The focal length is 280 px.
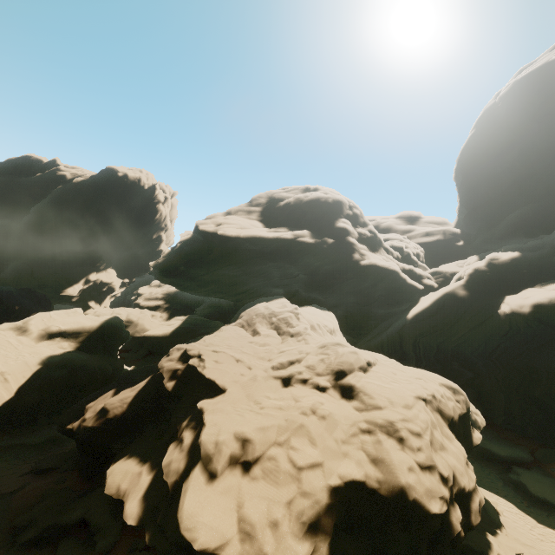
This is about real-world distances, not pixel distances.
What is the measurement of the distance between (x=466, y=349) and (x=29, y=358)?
36466 millimetres

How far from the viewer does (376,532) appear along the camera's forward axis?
8000mm

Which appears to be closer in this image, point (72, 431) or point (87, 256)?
point (72, 431)

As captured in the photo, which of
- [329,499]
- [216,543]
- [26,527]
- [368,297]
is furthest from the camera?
[368,297]

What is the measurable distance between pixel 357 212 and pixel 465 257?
30641 millimetres

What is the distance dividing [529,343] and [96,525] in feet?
97.6

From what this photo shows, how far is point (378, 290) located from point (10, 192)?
66.8m

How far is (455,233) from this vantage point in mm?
59375

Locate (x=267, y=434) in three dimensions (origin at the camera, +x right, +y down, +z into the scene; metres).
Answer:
(-0.35, 5.45, 9.60)

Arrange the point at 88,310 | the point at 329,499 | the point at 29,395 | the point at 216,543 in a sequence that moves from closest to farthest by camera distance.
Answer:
1. the point at 216,543
2. the point at 329,499
3. the point at 29,395
4. the point at 88,310

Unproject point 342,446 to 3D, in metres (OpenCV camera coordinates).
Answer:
(2.23, 5.82, 9.57)

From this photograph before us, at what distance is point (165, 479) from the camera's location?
879 centimetres

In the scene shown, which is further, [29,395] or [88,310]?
[88,310]

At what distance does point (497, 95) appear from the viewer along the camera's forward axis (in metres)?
53.8

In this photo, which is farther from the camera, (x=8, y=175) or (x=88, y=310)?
(x=8, y=175)

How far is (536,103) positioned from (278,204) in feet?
151

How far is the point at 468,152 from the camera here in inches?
2283

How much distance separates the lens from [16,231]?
4497cm

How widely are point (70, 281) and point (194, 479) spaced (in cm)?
4629

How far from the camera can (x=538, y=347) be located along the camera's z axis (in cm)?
2167

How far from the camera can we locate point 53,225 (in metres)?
46.5

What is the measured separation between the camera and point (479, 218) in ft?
180

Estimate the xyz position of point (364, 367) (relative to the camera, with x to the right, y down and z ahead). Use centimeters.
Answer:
(418, 431, 1332)
